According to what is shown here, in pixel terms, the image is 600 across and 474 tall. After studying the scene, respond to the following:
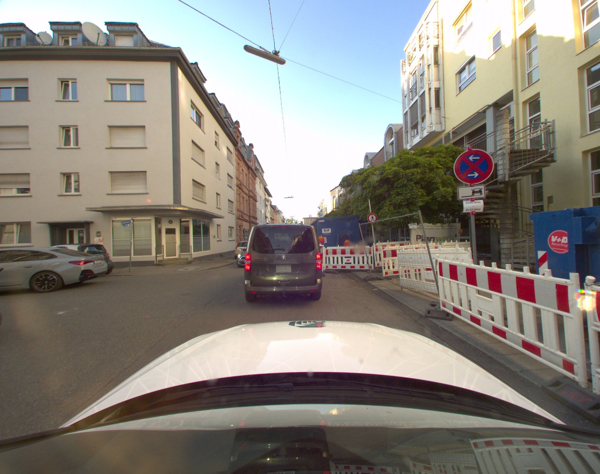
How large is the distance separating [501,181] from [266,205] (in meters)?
48.0

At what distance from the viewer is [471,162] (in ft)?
12.8

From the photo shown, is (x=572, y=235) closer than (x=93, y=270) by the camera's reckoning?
Yes

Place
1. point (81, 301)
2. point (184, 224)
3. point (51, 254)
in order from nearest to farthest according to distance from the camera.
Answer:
1. point (81, 301)
2. point (51, 254)
3. point (184, 224)

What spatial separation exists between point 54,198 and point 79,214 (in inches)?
67.1

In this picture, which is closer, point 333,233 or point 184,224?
point 333,233

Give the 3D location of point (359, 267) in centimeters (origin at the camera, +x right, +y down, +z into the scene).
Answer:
(238, 135, 961)

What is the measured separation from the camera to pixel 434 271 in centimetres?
432

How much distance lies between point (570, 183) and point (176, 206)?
17929 millimetres

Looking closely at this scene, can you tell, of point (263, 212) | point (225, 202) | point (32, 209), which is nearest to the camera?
point (32, 209)

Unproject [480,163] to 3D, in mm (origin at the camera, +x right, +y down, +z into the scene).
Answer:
(3044, -1233, 3884)

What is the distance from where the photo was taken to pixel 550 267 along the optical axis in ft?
11.3

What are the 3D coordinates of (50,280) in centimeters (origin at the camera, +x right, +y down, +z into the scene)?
(-816, 143, 721)

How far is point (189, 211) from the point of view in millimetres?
14291

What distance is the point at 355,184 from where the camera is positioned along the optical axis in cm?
1051

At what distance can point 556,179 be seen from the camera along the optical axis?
8.39 m

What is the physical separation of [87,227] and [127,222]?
14.0 ft

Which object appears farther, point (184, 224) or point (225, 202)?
point (225, 202)

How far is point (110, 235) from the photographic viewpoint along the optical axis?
13.3 metres

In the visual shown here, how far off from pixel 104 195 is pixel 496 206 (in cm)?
1952

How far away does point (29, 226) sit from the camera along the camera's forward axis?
44.3ft

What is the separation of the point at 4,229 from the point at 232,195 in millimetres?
15702

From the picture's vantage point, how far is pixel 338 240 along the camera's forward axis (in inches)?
442
